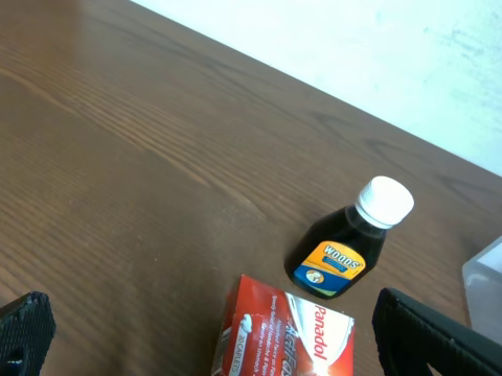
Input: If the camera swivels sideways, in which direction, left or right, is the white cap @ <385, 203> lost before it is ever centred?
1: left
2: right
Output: 1
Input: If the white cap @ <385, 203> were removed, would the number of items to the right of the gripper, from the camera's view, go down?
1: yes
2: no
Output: 1
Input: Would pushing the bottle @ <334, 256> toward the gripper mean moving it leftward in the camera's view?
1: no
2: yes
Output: 2
